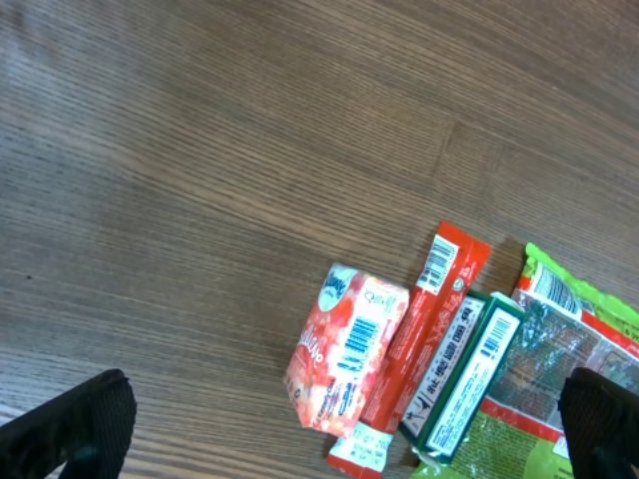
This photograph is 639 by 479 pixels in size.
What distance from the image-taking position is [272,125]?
231 millimetres

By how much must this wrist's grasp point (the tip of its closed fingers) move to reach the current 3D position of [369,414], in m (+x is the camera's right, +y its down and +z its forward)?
(0.022, 0.064, 0.145)

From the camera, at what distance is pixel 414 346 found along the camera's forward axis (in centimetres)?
24.4

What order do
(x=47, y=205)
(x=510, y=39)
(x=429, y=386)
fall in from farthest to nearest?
(x=510, y=39), (x=429, y=386), (x=47, y=205)

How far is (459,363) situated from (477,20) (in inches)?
7.90

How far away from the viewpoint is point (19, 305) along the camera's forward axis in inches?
8.35

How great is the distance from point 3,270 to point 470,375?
235 mm

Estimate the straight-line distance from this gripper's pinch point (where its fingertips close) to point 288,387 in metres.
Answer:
0.133

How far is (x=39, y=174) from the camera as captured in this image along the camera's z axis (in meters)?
0.210

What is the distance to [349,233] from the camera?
242 mm

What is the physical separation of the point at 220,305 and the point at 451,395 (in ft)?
0.430

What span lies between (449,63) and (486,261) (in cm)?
12.1

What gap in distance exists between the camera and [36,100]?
0.209 metres

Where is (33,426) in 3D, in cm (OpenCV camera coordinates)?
(-4.5, 3.0, 7.1)

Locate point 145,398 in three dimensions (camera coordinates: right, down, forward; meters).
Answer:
(-0.088, 0.081, 0.226)

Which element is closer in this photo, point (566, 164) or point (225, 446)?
point (225, 446)

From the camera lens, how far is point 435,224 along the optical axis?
0.830 ft

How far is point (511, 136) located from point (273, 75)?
149 mm

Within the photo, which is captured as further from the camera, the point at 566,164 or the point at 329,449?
the point at 566,164

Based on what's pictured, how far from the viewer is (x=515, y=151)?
0.857 feet

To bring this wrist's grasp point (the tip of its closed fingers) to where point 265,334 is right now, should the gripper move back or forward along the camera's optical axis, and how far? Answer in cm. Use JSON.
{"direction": "forward", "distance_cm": 14.1}

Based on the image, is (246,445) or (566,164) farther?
(566,164)

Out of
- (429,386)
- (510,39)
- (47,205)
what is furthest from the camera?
(510,39)

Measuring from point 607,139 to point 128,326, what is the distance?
0.314 meters

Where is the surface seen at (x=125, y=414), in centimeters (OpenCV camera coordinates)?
(-4.2, 3.8, 9.6)

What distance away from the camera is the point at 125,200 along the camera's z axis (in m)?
0.219

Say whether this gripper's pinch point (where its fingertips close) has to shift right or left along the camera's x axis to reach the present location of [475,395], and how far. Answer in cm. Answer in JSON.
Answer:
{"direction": "right", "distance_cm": 7.8}
